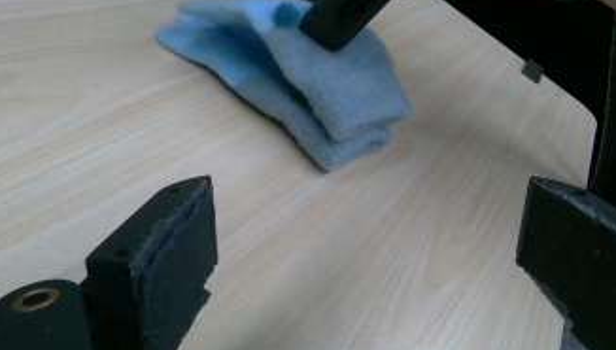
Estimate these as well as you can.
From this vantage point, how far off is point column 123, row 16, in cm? approx. 22.1 cm
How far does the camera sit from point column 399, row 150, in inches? approx. 9.4 in
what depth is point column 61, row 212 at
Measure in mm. approx. 143 mm
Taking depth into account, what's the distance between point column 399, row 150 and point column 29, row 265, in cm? approx. 18.2 cm
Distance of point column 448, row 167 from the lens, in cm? approx. 24.7 cm
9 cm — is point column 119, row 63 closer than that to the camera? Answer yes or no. no
